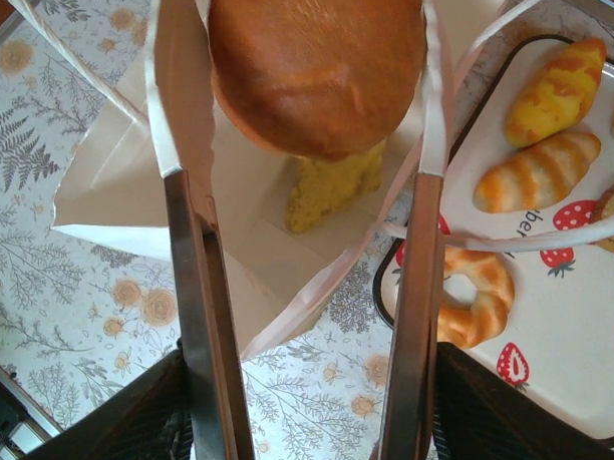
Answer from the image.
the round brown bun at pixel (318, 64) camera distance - 135 millimeters
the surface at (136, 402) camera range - 64 millimeters
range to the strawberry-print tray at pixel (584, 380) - 367 millimeters
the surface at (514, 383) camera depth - 371 millimeters
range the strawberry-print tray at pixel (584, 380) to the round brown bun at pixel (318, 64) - 402 millimeters
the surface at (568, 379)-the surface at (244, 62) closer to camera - the surface at (244, 62)
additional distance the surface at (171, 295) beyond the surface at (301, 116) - 273 millimeters
